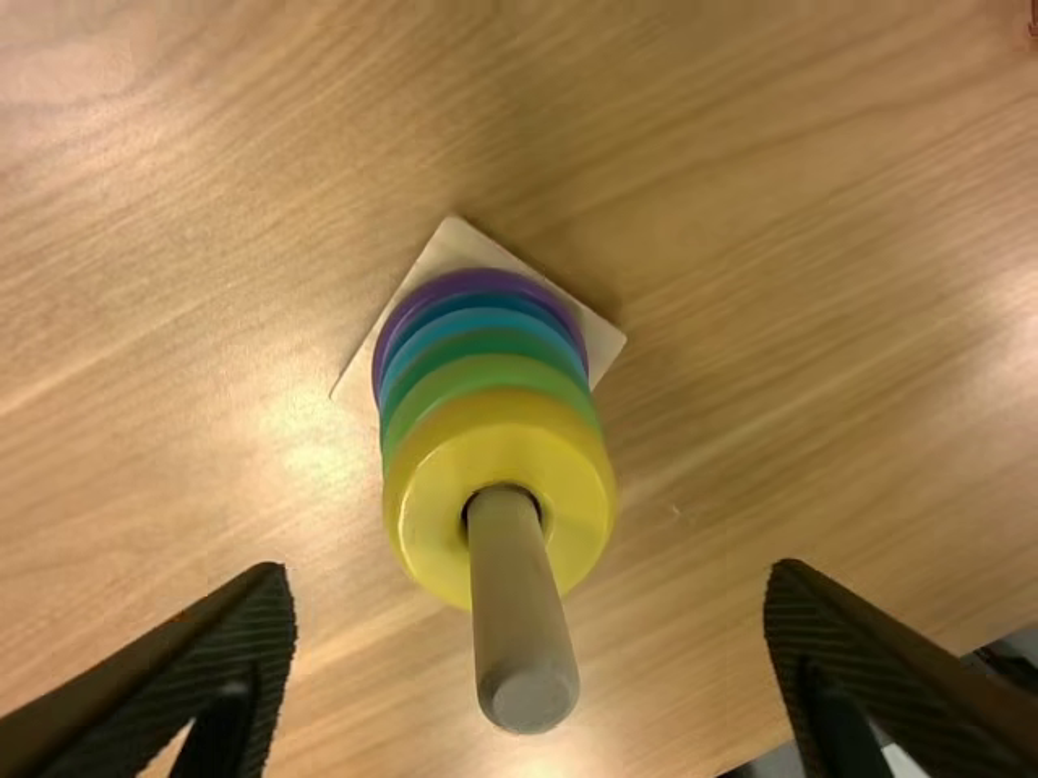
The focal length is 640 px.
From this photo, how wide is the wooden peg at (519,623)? Somewhere near 1.4 centimeters.
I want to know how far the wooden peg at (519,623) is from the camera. The depth is 9.3 centimeters.
